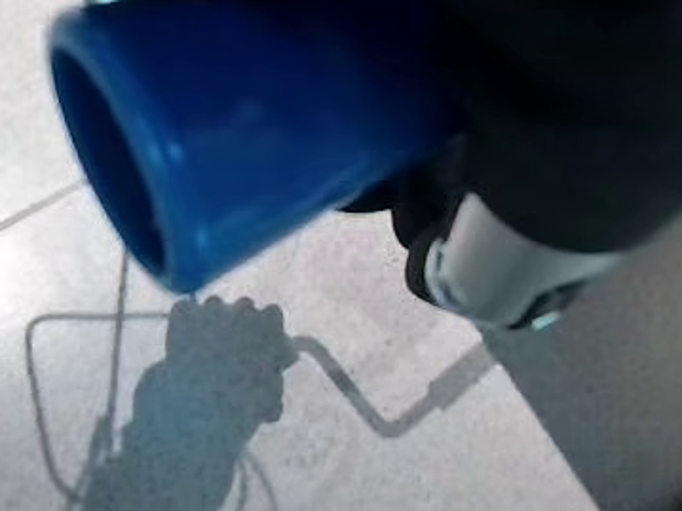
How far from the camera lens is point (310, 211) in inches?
3.64

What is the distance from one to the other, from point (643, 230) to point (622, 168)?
0.01 m

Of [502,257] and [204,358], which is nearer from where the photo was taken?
[502,257]

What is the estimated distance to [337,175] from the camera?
0.09 meters

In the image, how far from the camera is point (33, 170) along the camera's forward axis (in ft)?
1.22

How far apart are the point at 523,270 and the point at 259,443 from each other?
0.34 metres

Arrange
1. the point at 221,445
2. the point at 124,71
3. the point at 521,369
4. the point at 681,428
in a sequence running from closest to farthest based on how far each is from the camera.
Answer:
the point at 124,71, the point at 221,445, the point at 521,369, the point at 681,428

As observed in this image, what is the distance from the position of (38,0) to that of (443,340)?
1.247 ft

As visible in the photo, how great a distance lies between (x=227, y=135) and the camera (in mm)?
81

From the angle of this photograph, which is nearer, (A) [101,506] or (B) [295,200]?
(B) [295,200]

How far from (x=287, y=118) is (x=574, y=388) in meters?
0.49

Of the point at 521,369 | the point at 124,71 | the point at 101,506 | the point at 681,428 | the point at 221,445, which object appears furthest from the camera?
the point at 681,428

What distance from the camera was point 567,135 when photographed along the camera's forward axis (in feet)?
0.21

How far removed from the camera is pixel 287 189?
8.6 cm

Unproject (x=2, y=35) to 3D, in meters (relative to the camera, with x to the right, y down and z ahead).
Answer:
(-0.222, -0.145, 0.383)

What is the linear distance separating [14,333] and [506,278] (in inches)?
13.38

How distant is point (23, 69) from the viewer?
0.38m

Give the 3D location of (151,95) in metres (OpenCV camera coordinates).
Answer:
(-0.025, -0.021, 0.077)

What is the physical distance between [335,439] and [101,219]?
8.61 inches

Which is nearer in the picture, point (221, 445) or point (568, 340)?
point (221, 445)

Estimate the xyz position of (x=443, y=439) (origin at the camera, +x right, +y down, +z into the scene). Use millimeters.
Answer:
(77, 139, 448)

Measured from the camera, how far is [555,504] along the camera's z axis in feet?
1.56

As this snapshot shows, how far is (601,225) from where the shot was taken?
0.07m
